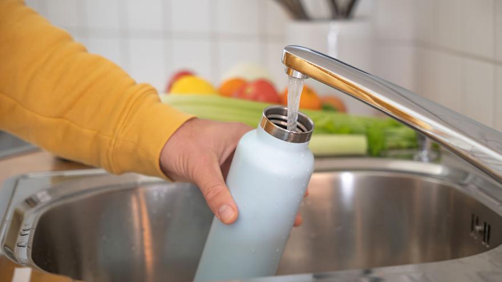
Prompt: Of the spot at pixel 266,150 and the blurred vegetable @ 320,118, which has the smaller depth?
a) the spot at pixel 266,150 b) the blurred vegetable @ 320,118
Response: a)

Prompt: the red tomato @ 258,92 further than 7 ft from cam
a) Yes b) No
Response: b)

Prompt: depth of the spot at pixel 391,213
a) 1 ft b) 2 ft c) 4 ft
Response: c)

Prompt: does the camera sit more than 2 ft from the yellow fruit @ 192,86
a) Yes b) No
Response: a)

Prompt: Tell me how far into the scene the spot at pixel 388,126 sits, measured from the camera.
a) 11 ft b) 5 ft c) 7 ft
Response: b)

Prompt: Judge whether the spot at pixel 250,112 lies more than 3 ft away from the camera.
a) Yes b) No
Response: a)

